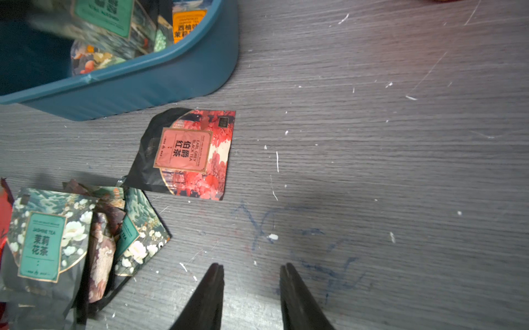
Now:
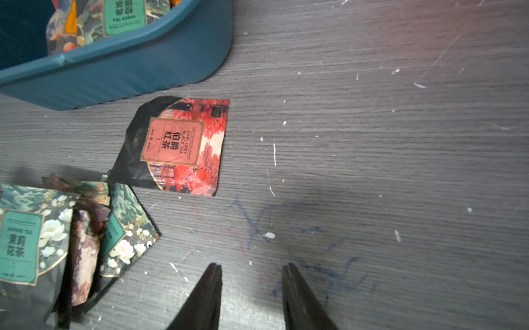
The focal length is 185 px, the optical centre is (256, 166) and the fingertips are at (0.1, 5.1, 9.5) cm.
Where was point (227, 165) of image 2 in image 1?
[234, 172]
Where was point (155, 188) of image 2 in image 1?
[167, 192]
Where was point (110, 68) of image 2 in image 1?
[129, 84]
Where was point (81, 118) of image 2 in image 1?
[99, 128]
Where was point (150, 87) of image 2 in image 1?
[163, 100]
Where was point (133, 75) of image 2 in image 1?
[149, 90]
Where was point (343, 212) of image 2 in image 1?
[341, 215]
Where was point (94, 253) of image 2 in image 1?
[111, 253]
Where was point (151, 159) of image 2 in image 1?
[163, 166]
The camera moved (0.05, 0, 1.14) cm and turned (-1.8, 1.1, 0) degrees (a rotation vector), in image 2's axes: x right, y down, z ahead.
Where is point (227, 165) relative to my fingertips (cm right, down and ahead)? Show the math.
Same point in image 1: (234, 172)
Lens distortion: small
Corrected for the turn = (234, 172) rotated by (1.8, -1.1, 0) degrees = (230, 166)
Shift in x = 230 - 227 = 3 px, too small to triangulate
Estimated depth: about 15.1 cm
Right of the camera = (x - centre x) * depth / focal length = (227 - 256) * 15.1 / 185 = -2.4 cm
Down from the camera = (y - centre y) * depth / focal length = (165 - 166) * 15.1 / 185 = -0.1 cm
From the fingertips = (right, down, depth) - fingertips = (-2.4, -0.1, 15.1) - (0.1, 5.1, 9.5) = (-2.5, -5.2, 5.6) cm
Would the fingertips close on that exact spot? no
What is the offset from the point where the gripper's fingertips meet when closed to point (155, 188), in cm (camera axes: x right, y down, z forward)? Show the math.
Same point in image 1: (167, 192)
Lens distortion: small
Corrected for the turn = (167, 192) rotated by (1.8, -1.1, 0) degrees = (163, 186)
Shift in x = 163 - 155 = 8 px, too small to triangulate
Estimated depth: about 15.3 cm
Right of the camera = (x - centre x) * depth / focal length = (155 - 256) * 15.3 / 185 = -8.4 cm
Down from the camera = (y - centre y) * depth / focal length = (188 - 166) * 15.3 / 185 = 1.8 cm
From the fingertips = (right, down, depth) - fingertips = (-8.4, 1.8, 15.3) - (0.1, 5.1, 9.5) = (-8.5, -3.3, 5.8) cm
Would the fingertips close on that exact spot? no
